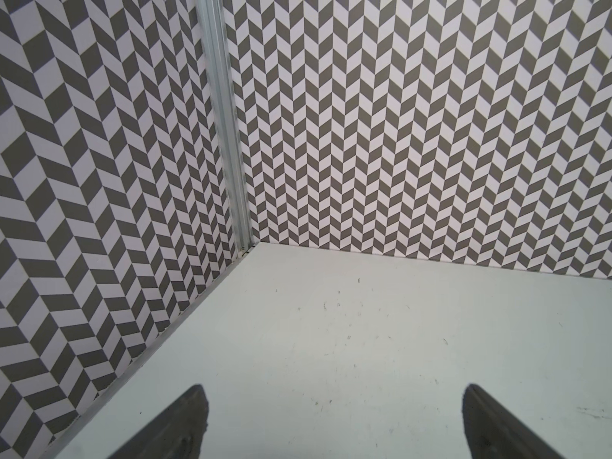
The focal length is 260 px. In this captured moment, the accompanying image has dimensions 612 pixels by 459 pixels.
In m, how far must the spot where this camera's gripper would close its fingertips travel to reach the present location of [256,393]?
0.228

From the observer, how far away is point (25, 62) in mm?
282

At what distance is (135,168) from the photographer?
39.1 centimetres

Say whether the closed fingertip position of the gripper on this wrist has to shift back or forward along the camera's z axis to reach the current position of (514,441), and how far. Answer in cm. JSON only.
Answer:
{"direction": "back", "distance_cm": 3.2}

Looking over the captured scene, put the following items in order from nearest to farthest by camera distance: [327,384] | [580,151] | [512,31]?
[327,384] → [512,31] → [580,151]

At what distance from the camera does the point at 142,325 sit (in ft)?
1.341

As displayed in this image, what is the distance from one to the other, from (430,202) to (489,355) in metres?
0.281

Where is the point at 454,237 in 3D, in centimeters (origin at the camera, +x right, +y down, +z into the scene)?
(31.1, 1.6, 50.8)

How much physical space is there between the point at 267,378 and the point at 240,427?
0.182 ft

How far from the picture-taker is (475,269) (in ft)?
1.598

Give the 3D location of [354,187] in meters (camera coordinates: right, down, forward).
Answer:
(0.104, -0.077, 0.527)

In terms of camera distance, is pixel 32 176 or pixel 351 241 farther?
pixel 351 241

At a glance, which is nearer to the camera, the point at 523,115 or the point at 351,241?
the point at 523,115

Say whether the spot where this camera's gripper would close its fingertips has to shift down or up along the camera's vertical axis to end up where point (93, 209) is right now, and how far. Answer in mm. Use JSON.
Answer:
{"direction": "up", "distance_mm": 79}

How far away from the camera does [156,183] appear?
0.425m

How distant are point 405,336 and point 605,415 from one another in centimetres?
21.7

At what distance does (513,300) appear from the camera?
1.302ft

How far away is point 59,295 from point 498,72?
65.8cm

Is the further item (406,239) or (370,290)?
(406,239)

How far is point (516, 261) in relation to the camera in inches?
19.43

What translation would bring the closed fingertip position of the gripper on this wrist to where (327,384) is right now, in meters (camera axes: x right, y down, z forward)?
(0.016, 0.109, 0.192)

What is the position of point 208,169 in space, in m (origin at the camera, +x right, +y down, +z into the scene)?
(-0.190, -0.108, 0.545)

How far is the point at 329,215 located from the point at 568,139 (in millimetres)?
434

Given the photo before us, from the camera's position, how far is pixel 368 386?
0.906 feet

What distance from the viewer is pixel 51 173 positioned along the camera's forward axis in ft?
0.984

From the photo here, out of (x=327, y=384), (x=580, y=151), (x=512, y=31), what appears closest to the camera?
(x=327, y=384)

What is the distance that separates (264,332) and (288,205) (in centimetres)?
29.1
